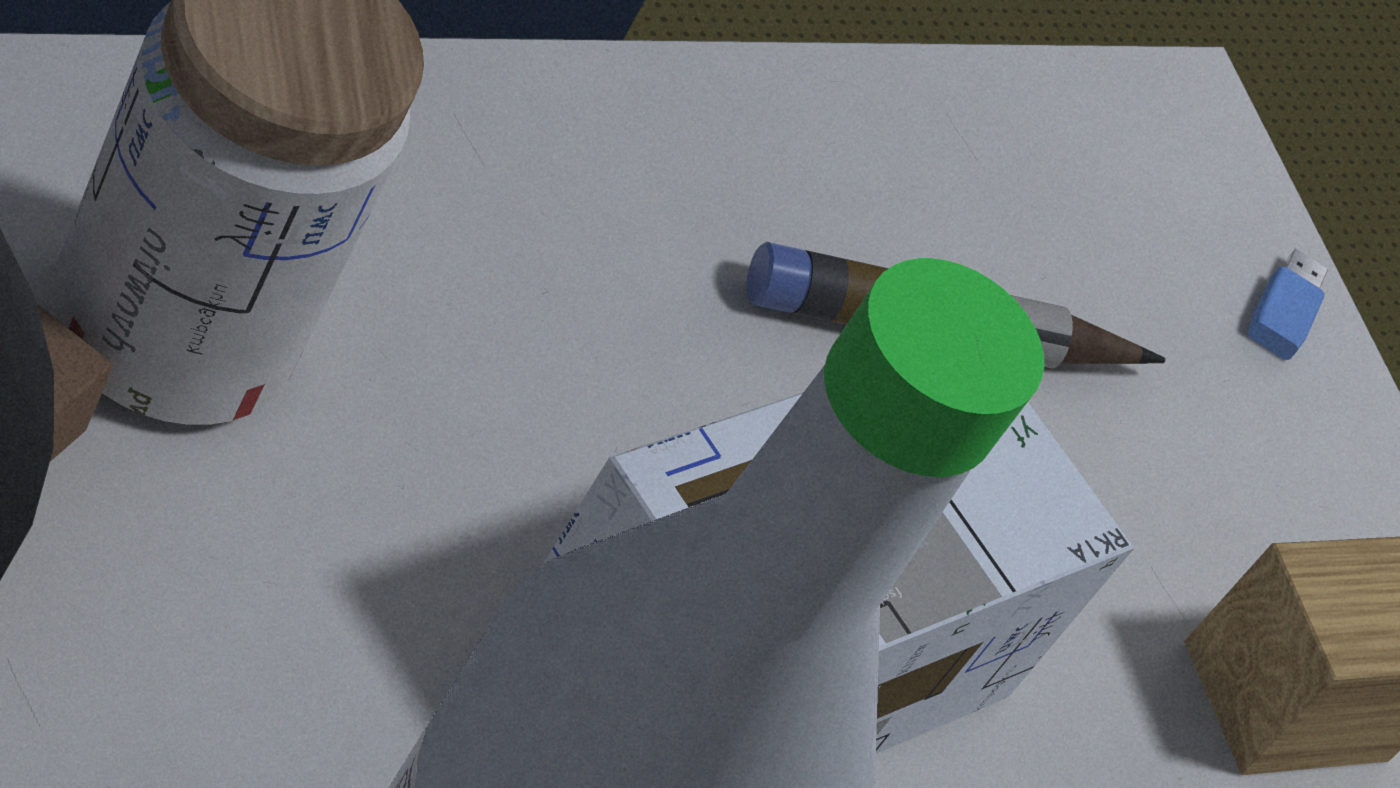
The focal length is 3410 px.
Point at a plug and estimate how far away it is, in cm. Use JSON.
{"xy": [1289, 305], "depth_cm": 101.7}
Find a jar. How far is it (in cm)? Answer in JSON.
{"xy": [233, 196], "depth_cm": 77.2}
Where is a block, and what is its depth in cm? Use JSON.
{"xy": [1307, 656], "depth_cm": 88.2}
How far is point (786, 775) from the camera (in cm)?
57.8
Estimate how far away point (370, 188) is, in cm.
78.7
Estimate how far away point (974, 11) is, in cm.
218.6
